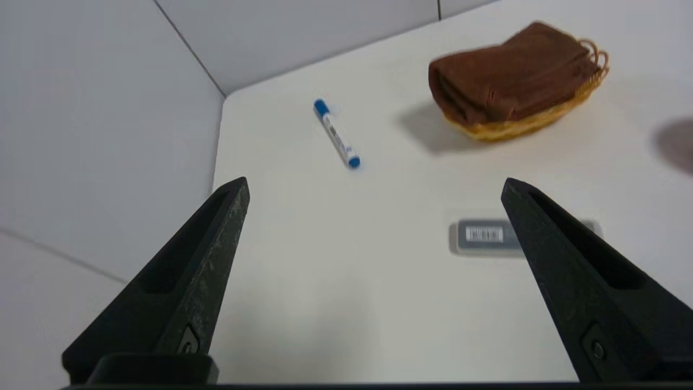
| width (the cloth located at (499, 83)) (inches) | 3.3 |
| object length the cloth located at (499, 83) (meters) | 0.159 |
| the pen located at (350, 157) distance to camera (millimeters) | 448 |
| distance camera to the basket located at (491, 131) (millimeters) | 376 |
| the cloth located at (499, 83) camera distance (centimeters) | 34.6 |
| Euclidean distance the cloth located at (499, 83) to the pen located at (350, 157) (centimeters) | 19.1 |
